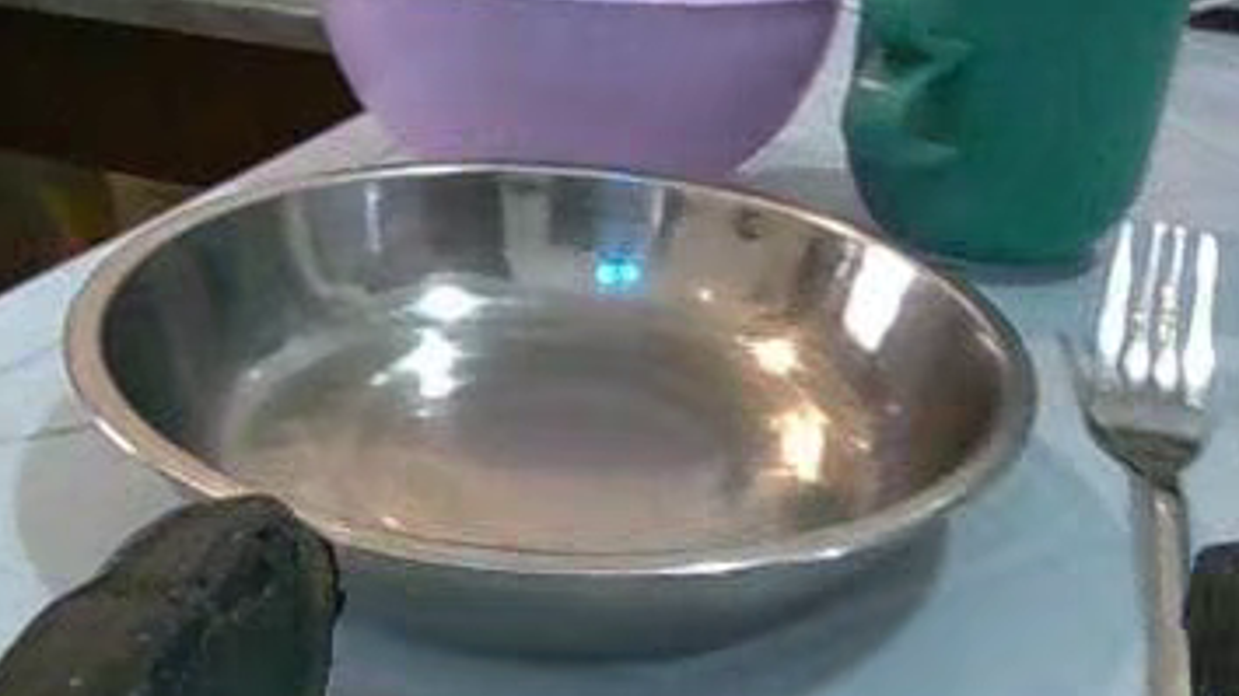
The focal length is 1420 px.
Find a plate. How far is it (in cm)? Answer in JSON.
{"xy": [551, 389], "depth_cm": 27.6}
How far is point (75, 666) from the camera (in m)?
0.071
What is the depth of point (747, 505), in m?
0.245
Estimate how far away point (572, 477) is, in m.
0.251
